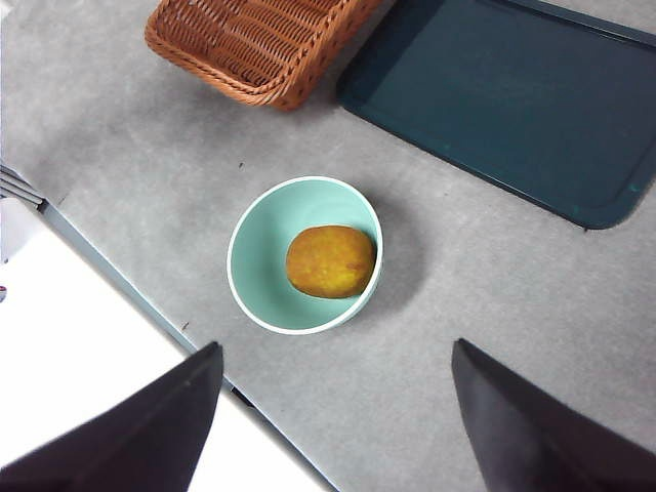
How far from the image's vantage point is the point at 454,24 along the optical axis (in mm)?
418

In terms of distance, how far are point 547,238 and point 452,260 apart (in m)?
0.069

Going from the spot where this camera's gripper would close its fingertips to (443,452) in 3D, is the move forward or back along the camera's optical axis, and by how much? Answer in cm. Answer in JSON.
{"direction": "forward", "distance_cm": 19.1}

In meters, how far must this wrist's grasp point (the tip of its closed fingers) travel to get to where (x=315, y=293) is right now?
0.225

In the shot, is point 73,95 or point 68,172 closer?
point 68,172

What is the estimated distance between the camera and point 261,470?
0.345m

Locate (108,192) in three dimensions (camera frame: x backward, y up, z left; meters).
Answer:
(-0.478, 0.054, 0.235)

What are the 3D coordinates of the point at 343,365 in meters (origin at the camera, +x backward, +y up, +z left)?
(-0.353, -0.092, -0.006)

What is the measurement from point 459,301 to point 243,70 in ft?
1.023

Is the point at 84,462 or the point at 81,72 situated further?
the point at 81,72

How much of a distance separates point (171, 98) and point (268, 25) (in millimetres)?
128

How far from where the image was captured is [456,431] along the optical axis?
0.316m

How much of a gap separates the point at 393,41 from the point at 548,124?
0.163 m

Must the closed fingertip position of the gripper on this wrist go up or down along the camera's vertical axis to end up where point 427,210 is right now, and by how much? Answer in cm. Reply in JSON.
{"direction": "up", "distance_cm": 5.7}

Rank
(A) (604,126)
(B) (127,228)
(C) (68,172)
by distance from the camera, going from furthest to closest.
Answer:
(C) (68,172), (B) (127,228), (A) (604,126)

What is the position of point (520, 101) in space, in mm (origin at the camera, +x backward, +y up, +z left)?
(-375, 115, -149)

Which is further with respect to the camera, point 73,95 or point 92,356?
point 73,95

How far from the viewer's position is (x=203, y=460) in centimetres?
36.0

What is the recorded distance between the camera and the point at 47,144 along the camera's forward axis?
52.9cm

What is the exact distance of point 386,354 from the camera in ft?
1.136

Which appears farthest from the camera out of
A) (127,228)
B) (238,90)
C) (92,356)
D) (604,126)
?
(127,228)

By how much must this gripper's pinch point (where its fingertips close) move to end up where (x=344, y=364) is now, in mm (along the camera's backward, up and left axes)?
(-230, -62, -6)

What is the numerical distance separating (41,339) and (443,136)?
415mm

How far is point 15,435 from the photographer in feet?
1.361

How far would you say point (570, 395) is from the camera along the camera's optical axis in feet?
0.995

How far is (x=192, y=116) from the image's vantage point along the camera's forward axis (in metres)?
0.480

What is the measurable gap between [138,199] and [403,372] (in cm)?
30.9
